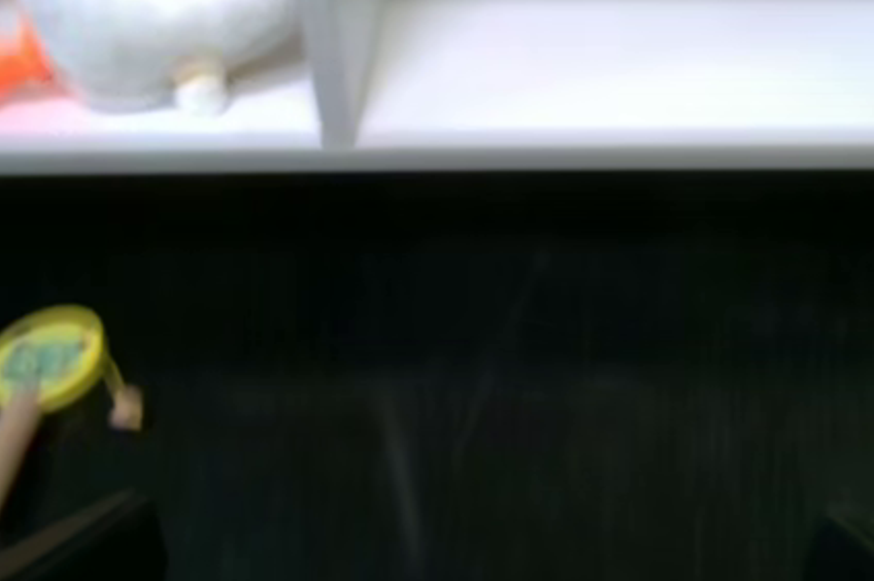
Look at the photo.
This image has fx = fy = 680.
How far do the fingertips need to slide left or right to match up with the drum rattle located at (44, 363)? (in millimeters) Return JSON. Positive means right.
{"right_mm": -193}

how much further does the gripper need to advance to be level with the drum rattle located at (44, 363)
(in millimeters) Return JSON.
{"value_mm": 165}

